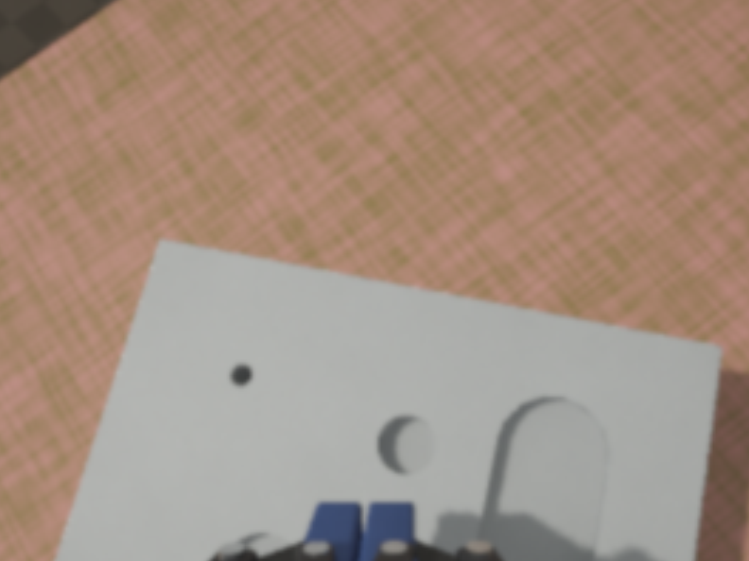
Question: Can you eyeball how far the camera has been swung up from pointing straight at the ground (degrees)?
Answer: 20

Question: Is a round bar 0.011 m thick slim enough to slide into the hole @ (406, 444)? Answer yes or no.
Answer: yes

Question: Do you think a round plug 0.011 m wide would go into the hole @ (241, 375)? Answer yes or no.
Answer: no

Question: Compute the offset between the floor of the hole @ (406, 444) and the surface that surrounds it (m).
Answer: 0.007

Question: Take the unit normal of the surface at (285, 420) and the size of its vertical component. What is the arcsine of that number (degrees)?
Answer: 90

